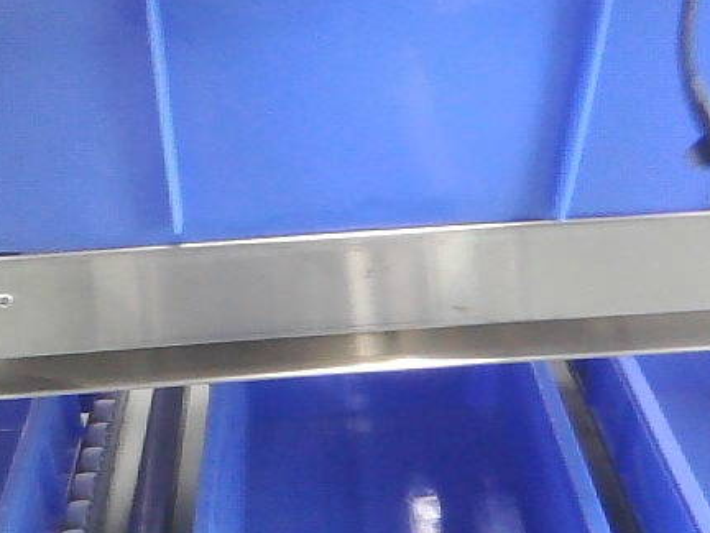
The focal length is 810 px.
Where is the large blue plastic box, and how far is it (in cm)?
(81, 22), 34.3 cm
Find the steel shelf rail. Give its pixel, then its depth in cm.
(214, 310), 42.8 cm
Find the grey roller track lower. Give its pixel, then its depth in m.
(112, 440), 0.995 m
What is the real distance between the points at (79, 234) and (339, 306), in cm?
13.9
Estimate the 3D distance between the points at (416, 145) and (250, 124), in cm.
7.9
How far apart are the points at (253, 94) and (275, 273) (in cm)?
10.2
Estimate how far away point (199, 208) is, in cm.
39.8
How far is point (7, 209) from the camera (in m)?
0.392
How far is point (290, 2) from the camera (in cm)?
34.4
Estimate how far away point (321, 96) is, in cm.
36.7
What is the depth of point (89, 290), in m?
0.417
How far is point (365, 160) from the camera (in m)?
0.389
